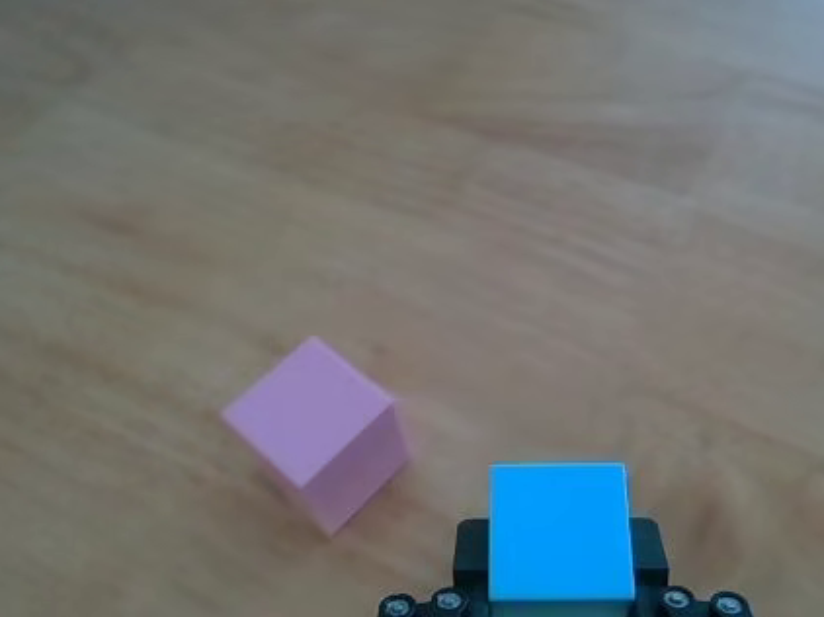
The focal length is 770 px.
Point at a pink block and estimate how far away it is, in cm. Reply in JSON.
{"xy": [317, 422], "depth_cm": 18.1}
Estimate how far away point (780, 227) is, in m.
0.250
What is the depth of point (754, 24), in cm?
31.1
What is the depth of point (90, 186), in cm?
27.3
